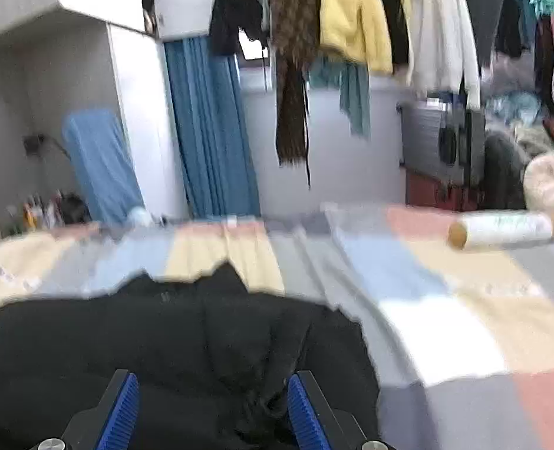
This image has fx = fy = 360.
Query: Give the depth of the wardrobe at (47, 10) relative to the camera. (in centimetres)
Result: In this image, the depth of the wardrobe at (47, 10) is roughly 81 centimetres.
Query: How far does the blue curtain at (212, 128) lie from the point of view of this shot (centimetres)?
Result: The z-distance from the camera to the blue curtain at (212, 128) is 200 centimetres.
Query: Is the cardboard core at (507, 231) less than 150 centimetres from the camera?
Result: Yes.
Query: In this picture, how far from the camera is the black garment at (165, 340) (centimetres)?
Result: The black garment at (165, 340) lies at roughly 30 centimetres from the camera.
